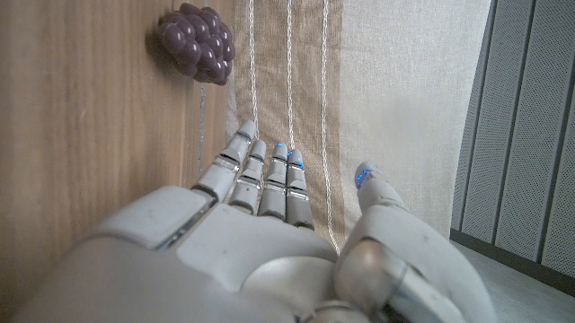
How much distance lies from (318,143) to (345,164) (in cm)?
11.3

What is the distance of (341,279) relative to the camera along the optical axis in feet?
0.19

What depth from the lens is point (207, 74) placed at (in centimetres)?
20.4

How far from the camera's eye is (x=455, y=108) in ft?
2.23

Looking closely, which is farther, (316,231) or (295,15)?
(316,231)

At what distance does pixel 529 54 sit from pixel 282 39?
4.229 feet

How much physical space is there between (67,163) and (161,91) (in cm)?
11.0

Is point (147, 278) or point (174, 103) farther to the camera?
point (174, 103)

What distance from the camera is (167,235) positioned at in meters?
0.06

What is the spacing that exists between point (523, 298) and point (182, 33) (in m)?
1.36

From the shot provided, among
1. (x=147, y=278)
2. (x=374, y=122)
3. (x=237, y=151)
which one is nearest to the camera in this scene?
(x=147, y=278)

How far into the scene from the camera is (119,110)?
132 mm

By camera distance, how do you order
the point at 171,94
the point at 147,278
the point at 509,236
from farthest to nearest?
the point at 509,236
the point at 171,94
the point at 147,278

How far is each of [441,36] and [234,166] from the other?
829mm

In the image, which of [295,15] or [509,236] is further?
[509,236]

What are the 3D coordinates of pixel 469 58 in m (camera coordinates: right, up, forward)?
(0.587, 0.335, 0.662)

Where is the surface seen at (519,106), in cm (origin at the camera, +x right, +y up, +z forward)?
(117.5, 29.6, 103.3)

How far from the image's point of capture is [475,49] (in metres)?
0.66

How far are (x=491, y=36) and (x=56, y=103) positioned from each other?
1753mm

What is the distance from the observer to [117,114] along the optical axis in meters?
0.13

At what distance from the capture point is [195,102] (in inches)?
11.35

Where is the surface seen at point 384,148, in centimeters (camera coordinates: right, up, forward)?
(31.4, 6.2, 67.1)

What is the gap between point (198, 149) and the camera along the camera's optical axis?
31.7 centimetres
